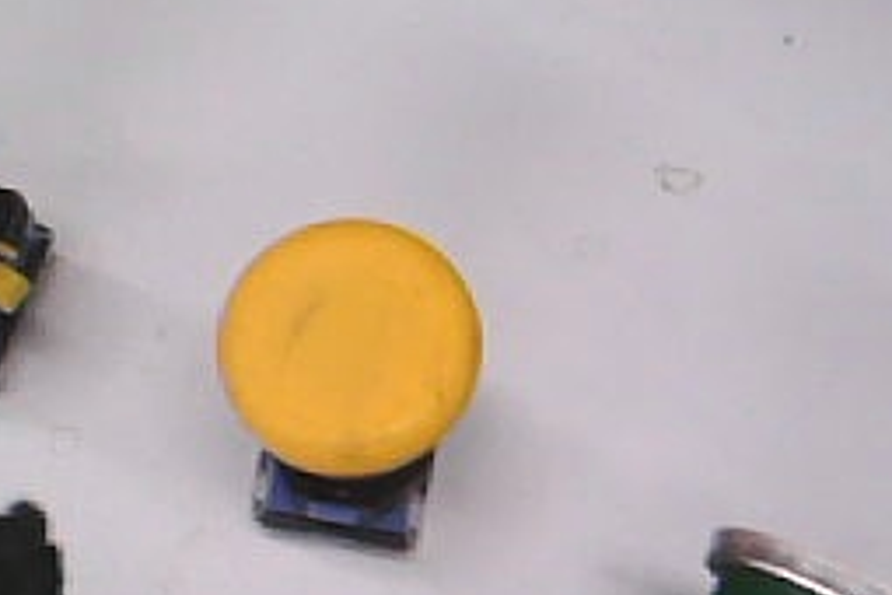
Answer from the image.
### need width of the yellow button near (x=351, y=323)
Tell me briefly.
The true width of the yellow button near (x=351, y=323) is 3.7 cm.

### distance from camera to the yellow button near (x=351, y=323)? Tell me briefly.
Seen from the camera, the yellow button near (x=351, y=323) lies at a depth of 24.7 cm.

